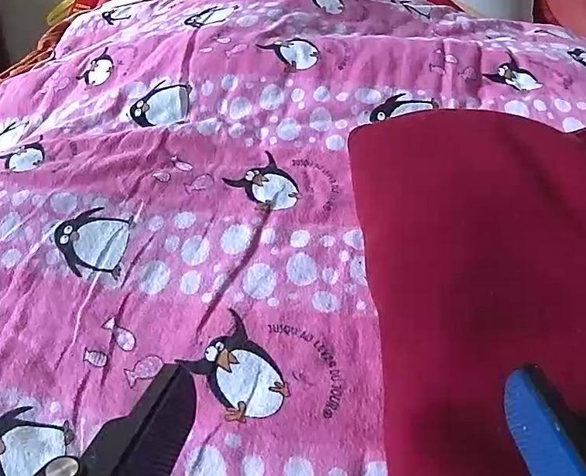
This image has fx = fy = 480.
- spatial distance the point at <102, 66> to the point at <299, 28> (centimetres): 19.0
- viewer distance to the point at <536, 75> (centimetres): 35.2
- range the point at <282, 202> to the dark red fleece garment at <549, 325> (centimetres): 18.7
